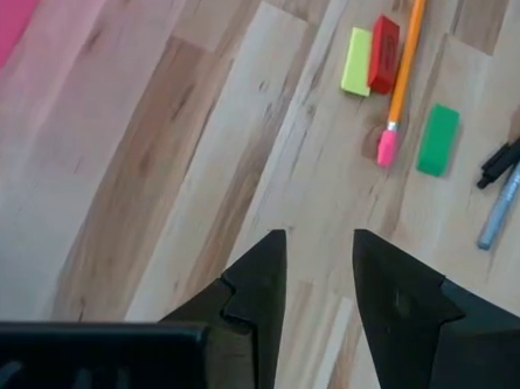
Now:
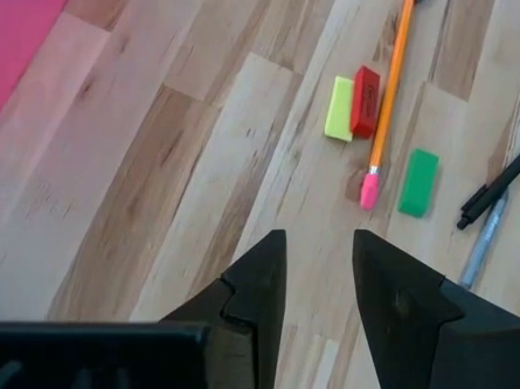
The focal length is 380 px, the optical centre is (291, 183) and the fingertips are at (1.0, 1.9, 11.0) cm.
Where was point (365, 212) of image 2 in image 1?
[382, 169]
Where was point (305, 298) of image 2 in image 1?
[321, 255]
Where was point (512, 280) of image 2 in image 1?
out of view
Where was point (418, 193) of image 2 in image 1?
[437, 151]
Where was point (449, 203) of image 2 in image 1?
[469, 161]
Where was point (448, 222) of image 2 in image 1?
[467, 181]
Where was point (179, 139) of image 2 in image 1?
[190, 92]
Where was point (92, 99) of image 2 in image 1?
[100, 50]
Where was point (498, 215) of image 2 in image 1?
out of view
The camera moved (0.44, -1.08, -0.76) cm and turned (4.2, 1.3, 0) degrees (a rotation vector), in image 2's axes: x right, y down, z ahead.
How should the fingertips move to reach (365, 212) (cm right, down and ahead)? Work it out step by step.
In image 1: (382, 169)
Lens distortion: small
Corrected for the turn = (382, 169) rotated by (-4.2, -1.3, 0) degrees = (373, 197)
Parallax in y = 197 - 212 = -15 px
Pixels from centre = 197 - 183 = 14 px
Depth = (focal length * move down - pixels from centre * move ahead) / parallax = (380 * (-1.08) - 14 * (-0.76)) / (-15) = (-410.4 - (-10.64)) / (-15) = -399.76 / (-15) = 26.7 cm
Right of the camera = (x - centre x) * depth / focal length = (365 - 291) * 26.7 / 380 = 5.2 cm
Down from the camera = (y - centre y) * depth / focal length = (212 - 183) * 26.7 / 380 = 2.0 cm
From the fingertips = (right, down, depth) - fingertips = (5.2, 2.0, 26.7) - (1.0, 1.9, 11.0) = (4.2, 0.1, 15.7) cm
Between the fingers? no
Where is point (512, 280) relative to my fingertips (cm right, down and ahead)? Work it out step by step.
In image 1: out of view, so can't triangulate
Depth ≈ 29.2 cm
Right of the camera ≈ 17.2 cm
Down from the camera ≈ 7.6 cm
From the fingertips = (right, down, depth) - fingertips = (17.2, 7.6, 29.2) - (1.0, 1.9, 11.0) = (16.2, 5.7, 18.2) cm
Between the fingers? no
